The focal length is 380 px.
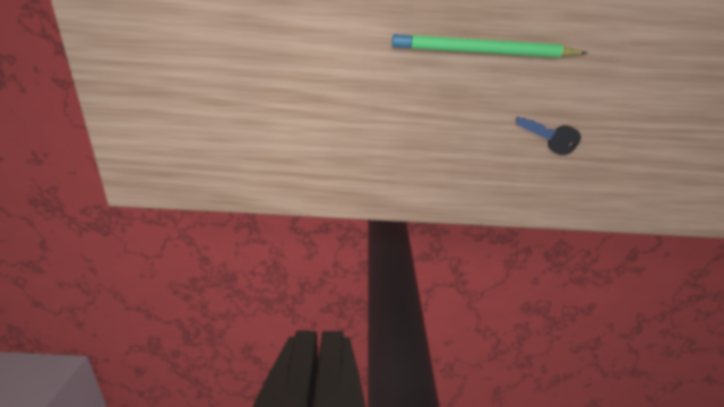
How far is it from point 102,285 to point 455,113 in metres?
1.36

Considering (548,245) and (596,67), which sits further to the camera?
(548,245)

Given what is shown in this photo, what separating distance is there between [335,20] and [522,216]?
22.2cm

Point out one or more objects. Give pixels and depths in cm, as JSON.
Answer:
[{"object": "pen", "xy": [482, 45], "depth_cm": 26.7}, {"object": "key", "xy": [553, 136], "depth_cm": 30.0}]

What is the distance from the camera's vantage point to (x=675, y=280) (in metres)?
1.21

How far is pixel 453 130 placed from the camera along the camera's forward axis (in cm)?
30.3

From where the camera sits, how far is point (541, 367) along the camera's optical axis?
139.2cm

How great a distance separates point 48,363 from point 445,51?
1729 millimetres

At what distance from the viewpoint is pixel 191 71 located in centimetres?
28.6

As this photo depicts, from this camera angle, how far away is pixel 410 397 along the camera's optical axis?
445 mm

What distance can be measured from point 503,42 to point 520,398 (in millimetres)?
1563

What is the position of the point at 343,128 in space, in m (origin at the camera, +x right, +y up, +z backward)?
(-0.015, 0.059, -0.304)

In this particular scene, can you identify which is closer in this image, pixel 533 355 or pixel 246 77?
pixel 246 77

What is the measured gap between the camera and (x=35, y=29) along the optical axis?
90.0 centimetres

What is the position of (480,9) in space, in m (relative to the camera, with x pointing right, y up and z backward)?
(0.081, 0.133, -0.264)

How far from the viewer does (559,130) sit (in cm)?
29.8

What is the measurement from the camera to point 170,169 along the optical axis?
12.67 inches

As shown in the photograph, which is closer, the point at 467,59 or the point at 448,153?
the point at 467,59
